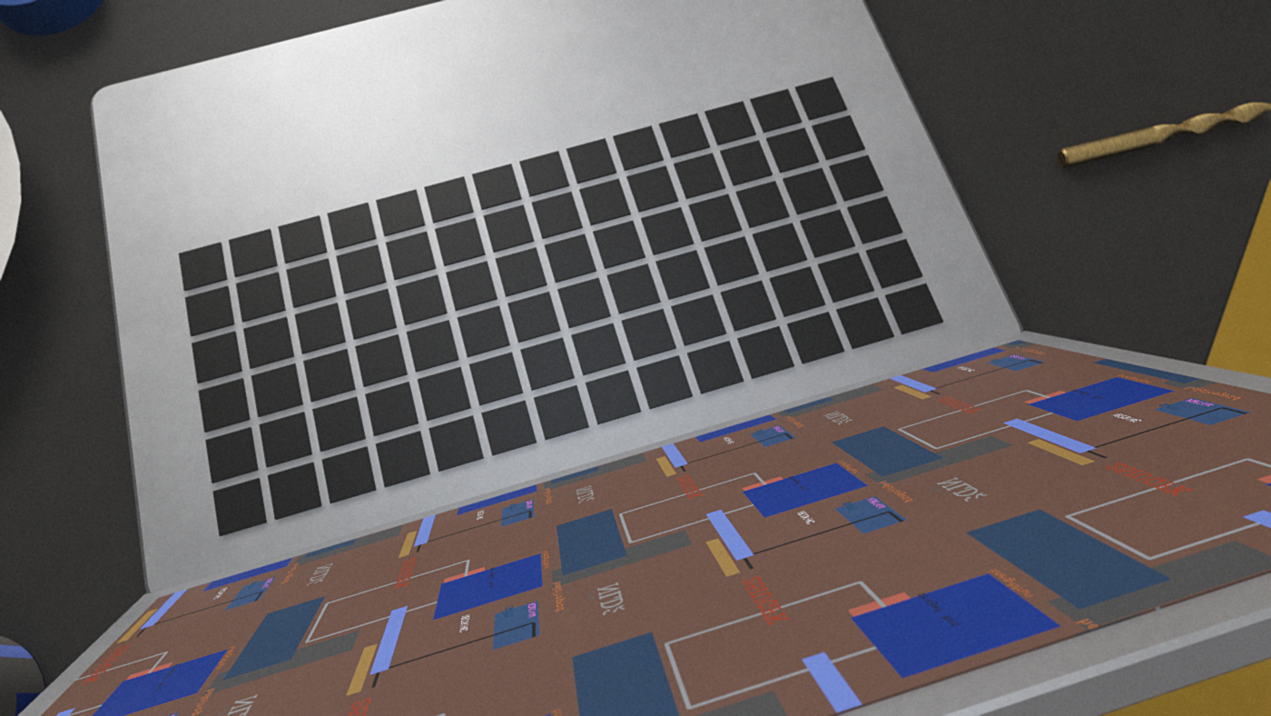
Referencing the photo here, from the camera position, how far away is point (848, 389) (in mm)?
322

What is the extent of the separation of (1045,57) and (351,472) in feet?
1.060

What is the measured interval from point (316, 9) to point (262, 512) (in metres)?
0.223

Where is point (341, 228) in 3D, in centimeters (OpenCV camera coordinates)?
(-11.2, -4.9, 35.2)

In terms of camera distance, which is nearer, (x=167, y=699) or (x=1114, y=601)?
(x=1114, y=601)

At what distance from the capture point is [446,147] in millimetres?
364

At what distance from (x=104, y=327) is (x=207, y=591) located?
0.127 meters

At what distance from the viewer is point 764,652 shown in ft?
0.530

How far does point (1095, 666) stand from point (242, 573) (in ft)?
0.838

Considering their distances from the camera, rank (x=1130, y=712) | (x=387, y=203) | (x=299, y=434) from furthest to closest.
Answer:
(x=1130, y=712), (x=387, y=203), (x=299, y=434)

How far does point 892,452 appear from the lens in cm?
24.5

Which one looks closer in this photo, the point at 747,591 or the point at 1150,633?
the point at 1150,633

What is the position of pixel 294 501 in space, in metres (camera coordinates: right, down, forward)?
(-0.116, 0.049, 0.316)

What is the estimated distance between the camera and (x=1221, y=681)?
46.31 inches

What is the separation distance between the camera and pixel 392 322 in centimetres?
33.8

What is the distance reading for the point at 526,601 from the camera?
21.3cm

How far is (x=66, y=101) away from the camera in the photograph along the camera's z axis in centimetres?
39.0
